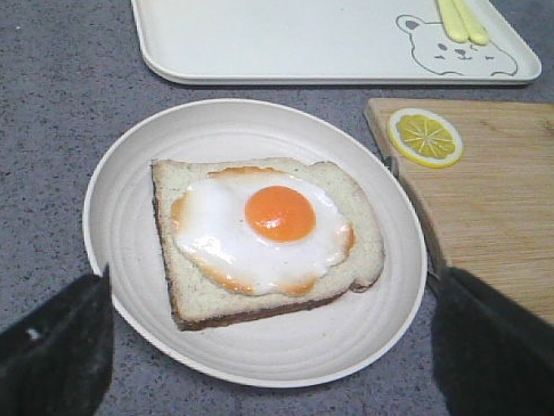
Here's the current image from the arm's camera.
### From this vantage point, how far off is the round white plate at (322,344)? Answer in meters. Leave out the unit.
0.304

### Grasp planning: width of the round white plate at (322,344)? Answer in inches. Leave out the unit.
7.7

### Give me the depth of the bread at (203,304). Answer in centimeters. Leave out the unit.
28.9

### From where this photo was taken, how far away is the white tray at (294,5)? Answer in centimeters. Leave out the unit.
54.3

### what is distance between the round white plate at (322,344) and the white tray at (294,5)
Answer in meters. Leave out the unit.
0.351

